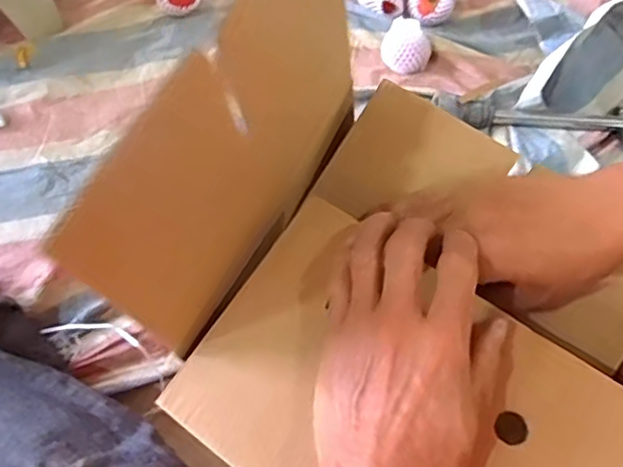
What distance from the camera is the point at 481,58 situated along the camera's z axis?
1009 millimetres

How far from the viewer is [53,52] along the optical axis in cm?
99.8

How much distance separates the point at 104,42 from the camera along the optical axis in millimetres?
1021

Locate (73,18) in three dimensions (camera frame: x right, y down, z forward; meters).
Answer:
(-0.426, -0.385, 1.016)

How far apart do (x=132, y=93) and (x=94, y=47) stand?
0.445 feet

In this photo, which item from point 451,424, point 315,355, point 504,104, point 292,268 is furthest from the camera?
point 504,104

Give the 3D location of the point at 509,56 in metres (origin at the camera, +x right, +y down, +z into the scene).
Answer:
(0.340, -0.306, 1.028)

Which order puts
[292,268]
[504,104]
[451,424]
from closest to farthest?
[451,424]
[292,268]
[504,104]

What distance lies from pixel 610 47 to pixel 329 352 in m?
0.867

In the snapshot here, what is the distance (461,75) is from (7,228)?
2.485 ft

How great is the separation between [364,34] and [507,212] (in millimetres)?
737

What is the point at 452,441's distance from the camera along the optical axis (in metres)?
0.318

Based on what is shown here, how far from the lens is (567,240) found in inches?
14.83

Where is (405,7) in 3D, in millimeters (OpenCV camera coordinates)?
(166, -402, 1039)

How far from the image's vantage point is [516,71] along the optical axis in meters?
1.024

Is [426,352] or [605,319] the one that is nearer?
[426,352]

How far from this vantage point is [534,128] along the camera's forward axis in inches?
37.22

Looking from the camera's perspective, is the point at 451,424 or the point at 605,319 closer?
the point at 451,424

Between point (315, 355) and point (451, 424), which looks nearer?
point (451, 424)

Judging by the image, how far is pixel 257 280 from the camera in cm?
41.0

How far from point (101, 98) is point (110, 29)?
149 millimetres

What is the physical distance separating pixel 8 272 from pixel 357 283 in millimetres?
639

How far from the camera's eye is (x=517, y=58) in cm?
102.8
